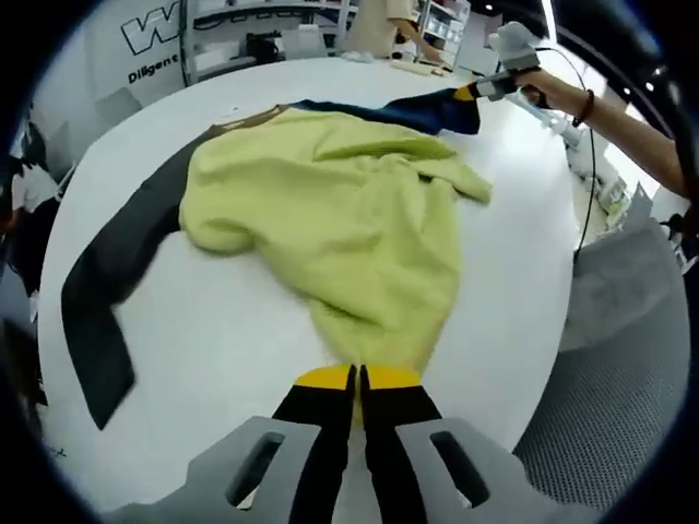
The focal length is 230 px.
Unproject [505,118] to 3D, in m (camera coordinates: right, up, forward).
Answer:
(0.544, 0.520, 0.586)

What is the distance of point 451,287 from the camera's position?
5.96 inches

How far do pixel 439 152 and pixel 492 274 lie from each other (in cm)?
16.9

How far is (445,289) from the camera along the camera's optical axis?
0.490ft

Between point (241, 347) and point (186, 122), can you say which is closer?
point (241, 347)

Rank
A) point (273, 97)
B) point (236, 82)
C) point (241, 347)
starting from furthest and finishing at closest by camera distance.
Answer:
1. point (236, 82)
2. point (273, 97)
3. point (241, 347)

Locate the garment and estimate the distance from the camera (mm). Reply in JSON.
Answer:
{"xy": [338, 214], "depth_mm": 175}

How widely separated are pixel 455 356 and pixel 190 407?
0.18 metres

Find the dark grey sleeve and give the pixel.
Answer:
[109,296]

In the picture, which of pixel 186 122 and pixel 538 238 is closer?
pixel 538 238

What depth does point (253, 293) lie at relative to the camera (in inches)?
5.72

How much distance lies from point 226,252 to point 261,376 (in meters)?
0.10

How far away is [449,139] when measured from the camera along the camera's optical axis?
0.33 metres

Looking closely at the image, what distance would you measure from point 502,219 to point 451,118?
219 mm

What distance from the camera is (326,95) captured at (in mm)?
381

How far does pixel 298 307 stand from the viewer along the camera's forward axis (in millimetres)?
144

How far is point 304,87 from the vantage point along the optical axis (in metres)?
0.41

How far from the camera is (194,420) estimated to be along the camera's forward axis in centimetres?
9.1

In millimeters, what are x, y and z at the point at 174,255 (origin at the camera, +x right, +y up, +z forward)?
(-150, 5, 150)
